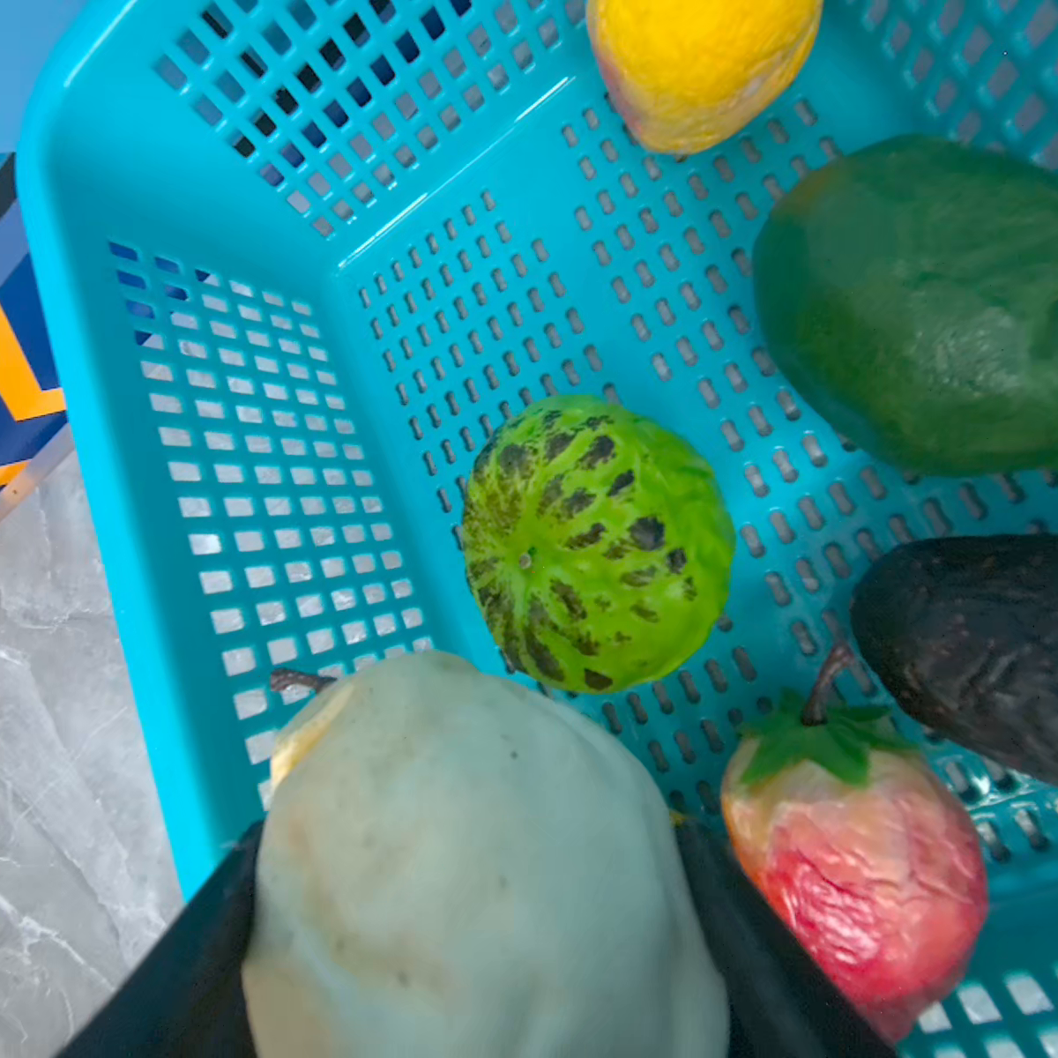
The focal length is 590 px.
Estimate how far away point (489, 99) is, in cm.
21.6
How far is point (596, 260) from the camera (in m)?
0.211
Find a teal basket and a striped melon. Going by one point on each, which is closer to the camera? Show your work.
Teal basket: pixel (241, 184), depth ~ 21.4 cm
Striped melon: pixel (596, 545), depth ~ 13.1 cm
Comparison: 13.1 < 21.4
Closer to the camera: striped melon
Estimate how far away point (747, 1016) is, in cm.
6.9
